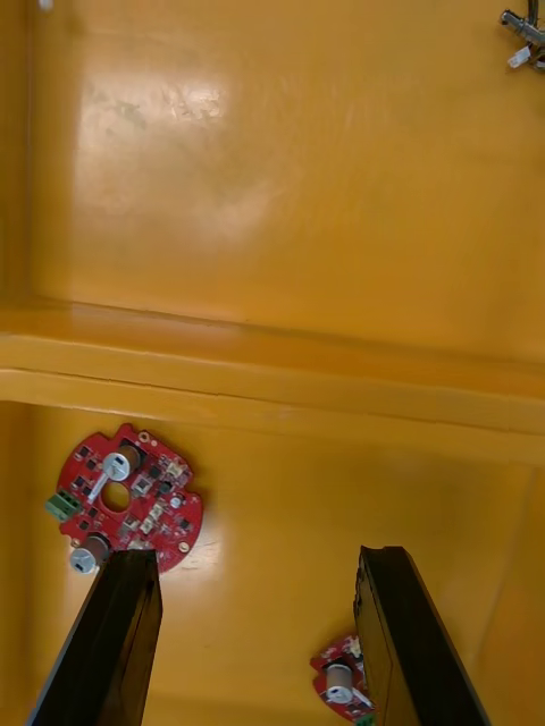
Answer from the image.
Operator: Is the spot at (469, 260) more in the foreground than the spot at (480, 389)?
Robot: Nope.
Operator: Work out how far the spot at (157, 150) is from the camera's viewpoint. Measure in centimeters.
Robot: Roughly 22.7 cm.
Operator: In this picture, how far from the camera is the spot at (117, 31) in centimeters?
Robot: Roughly 21.5 cm.
Operator: How far off is the spot at (276, 617) from whoever took this picture in centimeters?
Robot: Roughly 28.8 cm.
Operator: At what distance from the camera does the spot at (386, 93) appear in centimeters?
Robot: Roughly 21.8 cm.
Operator: Guess how far the spot at (324, 281) is from the lens. Measure in centimeters.
Robot: Roughly 23.9 cm.
Operator: how far apart the spot at (117, 31) and the spot at (469, 260)
Measure in centimeters.
Robot: Roughly 21.1 cm.
